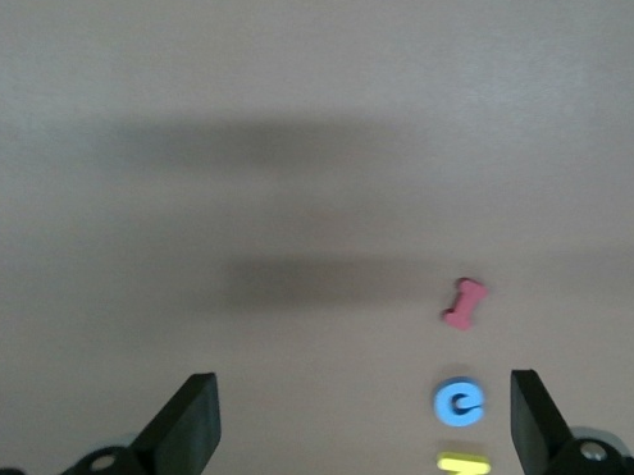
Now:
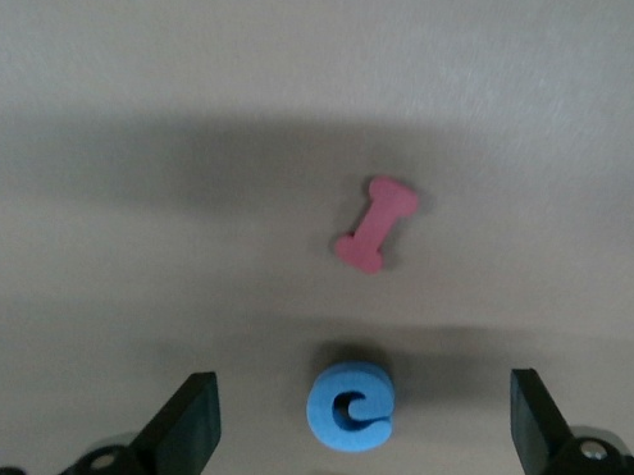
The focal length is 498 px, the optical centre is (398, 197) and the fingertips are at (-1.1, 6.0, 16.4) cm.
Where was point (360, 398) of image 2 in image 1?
[464, 396]
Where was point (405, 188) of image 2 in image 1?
[481, 284]
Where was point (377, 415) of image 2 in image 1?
[474, 405]
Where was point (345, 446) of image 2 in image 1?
[457, 423]
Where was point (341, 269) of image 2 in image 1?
[446, 329]
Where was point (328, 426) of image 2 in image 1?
[446, 414]
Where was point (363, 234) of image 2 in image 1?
[458, 310]
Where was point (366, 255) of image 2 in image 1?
[462, 321]
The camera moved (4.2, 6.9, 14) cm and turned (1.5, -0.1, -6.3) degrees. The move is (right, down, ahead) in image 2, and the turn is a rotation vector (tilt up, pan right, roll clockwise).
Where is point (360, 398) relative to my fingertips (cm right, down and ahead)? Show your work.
Match in image 1: (464, 396)
Lens distortion: small
With the camera's turn undone = (464, 396) rotated by (-1.5, 0.1, 6.3) degrees = (442, 417)
Parallax in x = 442 - 360 = 82 px
Pixels from centre = 442 - 398 = 44 px
Depth = (focal length · move right - pixels from centre · move ahead) / parallax = (498 · 4.2 - 44 · 14) / 82 = (2091.6 - 616) / 82 = 1475.6 / 82 = 18.0 cm
Right of the camera = (x - centre x) · depth / focal length = (360 - 398) · 18.0 / 498 = -1.4 cm
Down from the camera = (y - centre y) · depth / focal length = (398 - 197) · 18.0 / 498 = 7.3 cm
Offset = (right, down, depth) - fingertips = (-1.4, 7.3, 18.0) - (-1.1, 6.0, 16.4) = (-0.3, 1.3, 1.6) cm
Is that point where the fingertips would close? maybe
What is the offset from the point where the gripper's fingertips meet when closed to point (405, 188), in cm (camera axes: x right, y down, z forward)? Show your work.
Match in image 1: (481, 284)
Lens distortion: small
With the camera's turn undone = (481, 284) rotated by (-1.5, 0.1, 6.3) degrees = (472, 306)
Parallax in y = 306 - 188 = 118 px
Pixels from centre = 306 - 197 = 109 px
Depth = (focal length · move down - pixels from centre · move ahead) / parallax = (498 · 6.9 - 109 · 14) / 118 = (3436.2 - 1526) / 118 = 1910.2 / 118 = 16.2 cm
Right of the camera = (x - centre x) · depth / focal length = (405 - 398) · 16.2 / 498 = 0.2 cm
Down from the camera = (y - centre y) · depth / focal length = (188 - 197) · 16.2 / 498 = -0.3 cm
Offset = (right, down, depth) - fingertips = (0.2, -0.3, 16.2) - (-1.1, 6.0, 16.4) = (1.3, -6.3, -0.2) cm
Is that point where the fingertips would close? no
